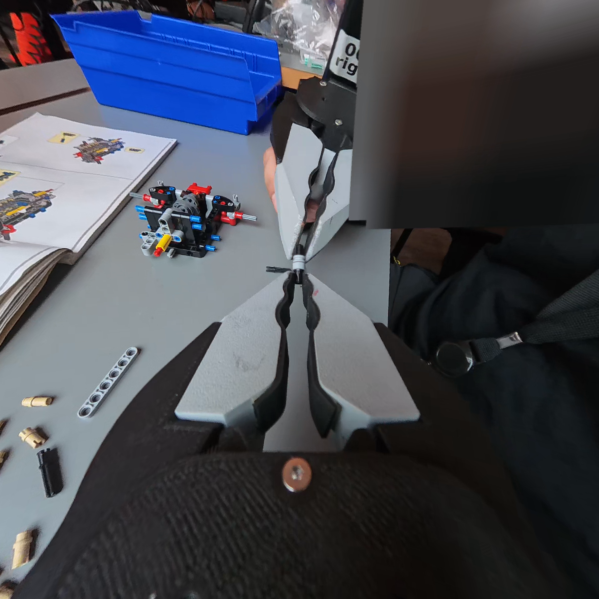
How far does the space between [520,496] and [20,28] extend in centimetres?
249.5

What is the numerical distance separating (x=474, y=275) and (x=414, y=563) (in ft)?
0.930

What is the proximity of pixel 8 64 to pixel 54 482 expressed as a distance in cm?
339.7

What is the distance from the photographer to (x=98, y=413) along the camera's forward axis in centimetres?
15.2

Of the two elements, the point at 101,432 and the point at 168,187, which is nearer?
the point at 101,432

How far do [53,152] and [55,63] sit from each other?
44.0 cm

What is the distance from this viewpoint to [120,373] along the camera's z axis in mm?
164

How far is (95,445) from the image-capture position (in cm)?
14.2

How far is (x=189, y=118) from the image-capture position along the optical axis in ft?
1.406

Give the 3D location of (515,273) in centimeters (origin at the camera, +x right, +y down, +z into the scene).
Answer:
(19.8, -2.4, 23.1)

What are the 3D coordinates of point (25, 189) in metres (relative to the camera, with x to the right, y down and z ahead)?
(-0.285, -0.114, 0.262)

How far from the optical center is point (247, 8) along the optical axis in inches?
25.56

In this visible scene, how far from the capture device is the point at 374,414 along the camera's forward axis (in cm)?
6.5

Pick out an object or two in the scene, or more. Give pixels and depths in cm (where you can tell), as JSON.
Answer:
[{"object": "black axle", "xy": [297, 278]}, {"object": "counter", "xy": [136, 304], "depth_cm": 20.1}, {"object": "half-built lego model", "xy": [191, 220], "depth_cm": 22.1}, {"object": "instruction booklet", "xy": [65, 181], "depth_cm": 28.0}]

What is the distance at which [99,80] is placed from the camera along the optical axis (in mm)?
403

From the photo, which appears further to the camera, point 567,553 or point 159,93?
point 159,93

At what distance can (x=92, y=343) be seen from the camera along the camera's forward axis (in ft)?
0.583

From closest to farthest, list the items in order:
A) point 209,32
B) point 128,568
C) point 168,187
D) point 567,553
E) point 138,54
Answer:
point 128,568
point 567,553
point 168,187
point 138,54
point 209,32
